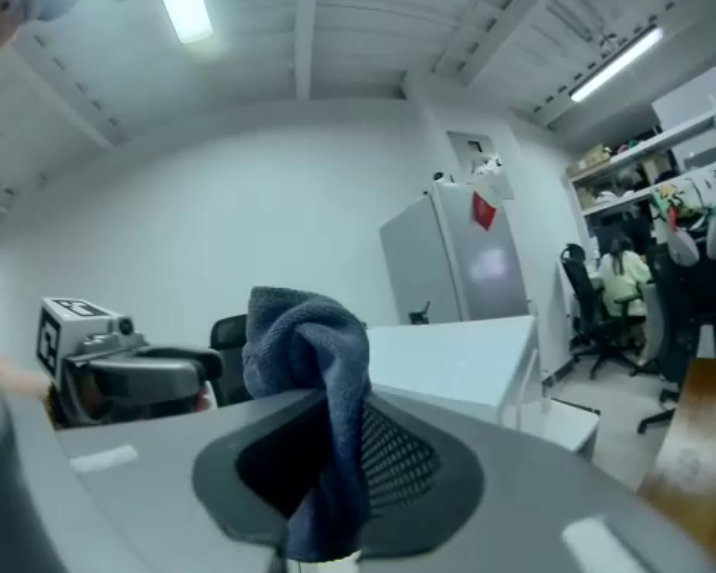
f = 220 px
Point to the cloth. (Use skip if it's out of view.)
x=313, y=346

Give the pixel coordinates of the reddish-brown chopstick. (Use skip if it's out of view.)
skip

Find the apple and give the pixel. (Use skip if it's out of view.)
skip

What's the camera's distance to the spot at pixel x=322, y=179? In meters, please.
1.41

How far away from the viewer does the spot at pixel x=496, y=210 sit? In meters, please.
0.98

